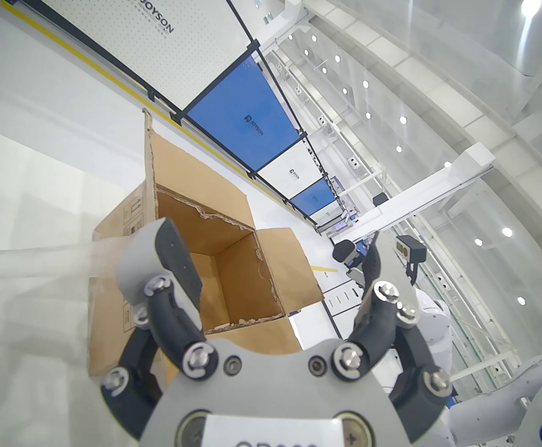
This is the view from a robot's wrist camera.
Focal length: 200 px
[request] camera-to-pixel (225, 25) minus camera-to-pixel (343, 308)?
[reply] Something like -4.2 ft.
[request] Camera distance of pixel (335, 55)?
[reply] I'd say 19.5 ft.
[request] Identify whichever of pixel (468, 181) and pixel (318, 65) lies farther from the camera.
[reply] Looks like pixel (318, 65).
